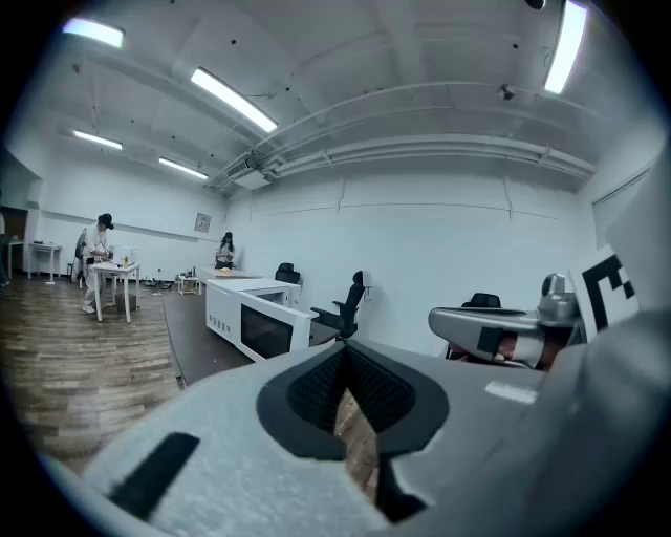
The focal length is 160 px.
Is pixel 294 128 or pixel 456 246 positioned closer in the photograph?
pixel 456 246

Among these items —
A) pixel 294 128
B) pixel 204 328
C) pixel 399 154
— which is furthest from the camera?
pixel 294 128

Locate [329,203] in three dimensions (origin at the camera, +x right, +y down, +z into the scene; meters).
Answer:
(-0.166, -1.094, 2.626)

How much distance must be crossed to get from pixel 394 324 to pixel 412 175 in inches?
83.97

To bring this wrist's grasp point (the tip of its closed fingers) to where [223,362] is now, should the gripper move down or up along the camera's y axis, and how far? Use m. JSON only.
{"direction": "down", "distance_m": 0.301}

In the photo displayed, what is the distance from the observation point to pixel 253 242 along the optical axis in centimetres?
360.9

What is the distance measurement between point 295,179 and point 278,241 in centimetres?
140.5

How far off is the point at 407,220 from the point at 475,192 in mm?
1021

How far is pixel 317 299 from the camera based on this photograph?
2.583 m

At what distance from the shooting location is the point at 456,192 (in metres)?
1.705

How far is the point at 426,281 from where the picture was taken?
6.081ft

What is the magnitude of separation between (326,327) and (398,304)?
4.357ft

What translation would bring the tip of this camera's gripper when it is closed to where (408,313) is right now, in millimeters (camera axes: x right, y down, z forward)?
(887, 543, 1810)

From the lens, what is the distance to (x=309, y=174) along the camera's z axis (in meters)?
2.945

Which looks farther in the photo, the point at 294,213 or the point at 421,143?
the point at 294,213

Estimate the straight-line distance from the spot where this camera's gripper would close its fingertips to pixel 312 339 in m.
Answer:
0.768

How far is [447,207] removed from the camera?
176.4 centimetres

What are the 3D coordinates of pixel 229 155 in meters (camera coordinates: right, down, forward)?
(-2.633, -2.667, 2.865)

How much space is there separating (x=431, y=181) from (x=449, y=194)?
0.310 metres

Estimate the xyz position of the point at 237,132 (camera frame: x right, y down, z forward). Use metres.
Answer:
(-1.814, -2.401, 2.018)

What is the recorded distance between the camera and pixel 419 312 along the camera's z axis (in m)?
1.856

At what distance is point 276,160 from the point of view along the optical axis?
260.9 cm

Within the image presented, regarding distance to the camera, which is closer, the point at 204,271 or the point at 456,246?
the point at 456,246

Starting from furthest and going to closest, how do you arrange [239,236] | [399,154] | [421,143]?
[239,236]
[399,154]
[421,143]

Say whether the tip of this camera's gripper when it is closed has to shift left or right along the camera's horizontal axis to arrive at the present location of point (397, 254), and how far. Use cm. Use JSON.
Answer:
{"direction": "right", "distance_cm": 77.5}

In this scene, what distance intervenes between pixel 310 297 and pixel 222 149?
12.692 ft

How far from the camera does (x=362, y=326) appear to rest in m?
2.188
